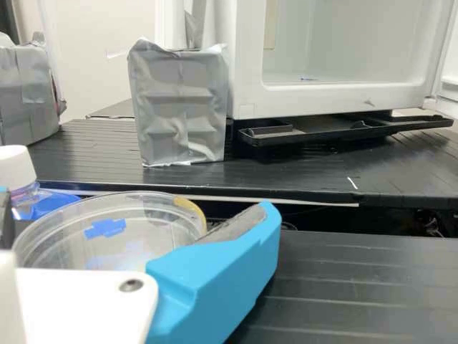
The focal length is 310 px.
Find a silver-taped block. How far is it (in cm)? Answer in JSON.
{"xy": [178, 107], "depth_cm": 31.1}
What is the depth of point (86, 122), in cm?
50.9
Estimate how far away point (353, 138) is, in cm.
37.8
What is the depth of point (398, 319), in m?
0.137
